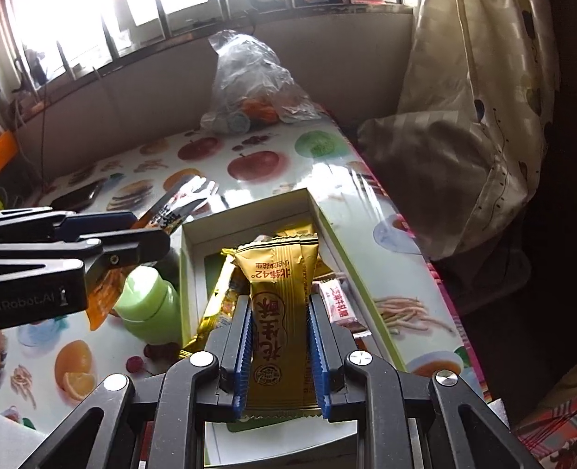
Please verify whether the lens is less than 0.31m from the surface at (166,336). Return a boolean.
True
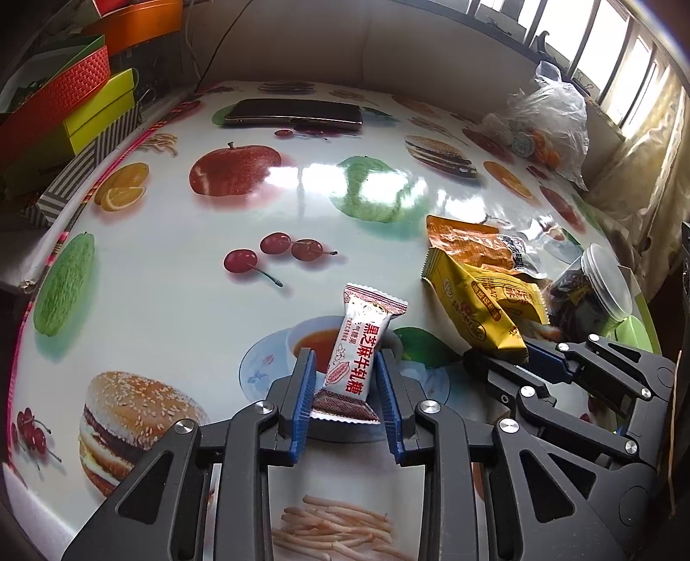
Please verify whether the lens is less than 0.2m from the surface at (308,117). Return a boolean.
False
